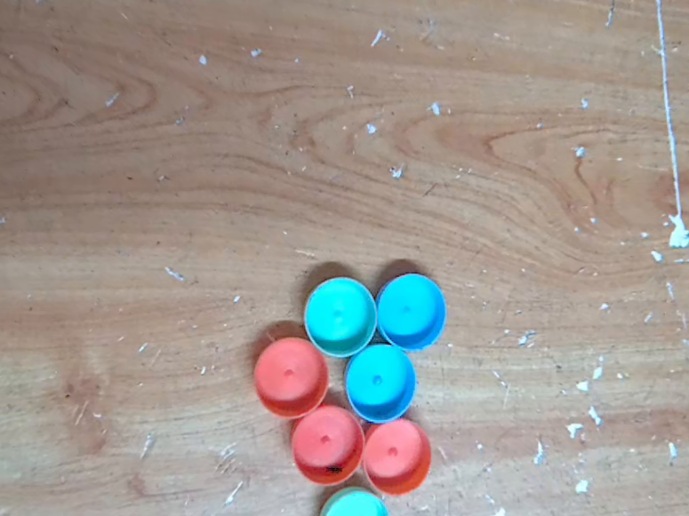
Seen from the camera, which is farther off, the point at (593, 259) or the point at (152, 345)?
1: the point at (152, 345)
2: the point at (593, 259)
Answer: 2
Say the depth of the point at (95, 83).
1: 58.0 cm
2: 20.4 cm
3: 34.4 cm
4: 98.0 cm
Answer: 2
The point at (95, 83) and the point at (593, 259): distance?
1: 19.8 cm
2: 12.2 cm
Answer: 1
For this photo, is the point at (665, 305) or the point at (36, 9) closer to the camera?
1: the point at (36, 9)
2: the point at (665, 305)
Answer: 1
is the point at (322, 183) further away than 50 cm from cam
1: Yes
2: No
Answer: 2
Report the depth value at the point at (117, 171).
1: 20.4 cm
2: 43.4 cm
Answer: 1
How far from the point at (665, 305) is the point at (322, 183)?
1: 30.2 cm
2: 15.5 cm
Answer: 2
